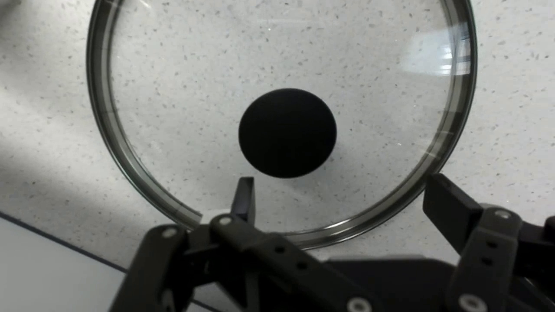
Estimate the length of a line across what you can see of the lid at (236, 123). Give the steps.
Real span ≈ 28.5 cm
Endpoints: (98, 123), (463, 123)
Apparent span = 463 − 98 = 365 px
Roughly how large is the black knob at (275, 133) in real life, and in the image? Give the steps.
Real span ≈ 5.7 cm
Endpoints: (239, 133), (336, 133)
Apparent span = 336 − 239 = 97 px
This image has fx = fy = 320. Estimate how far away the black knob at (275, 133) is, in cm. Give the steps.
Depth = focal length × real span ÷ apparent span = 320 × 5.7 ÷ 97 = 18.8 cm
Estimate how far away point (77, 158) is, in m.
0.264
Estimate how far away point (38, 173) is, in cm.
26.9
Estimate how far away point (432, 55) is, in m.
0.233
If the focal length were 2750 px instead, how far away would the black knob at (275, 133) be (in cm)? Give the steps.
Depth = focal length × real span ÷ apparent span = 2750 × 5.7 ÷ 97 = 161.6 cm
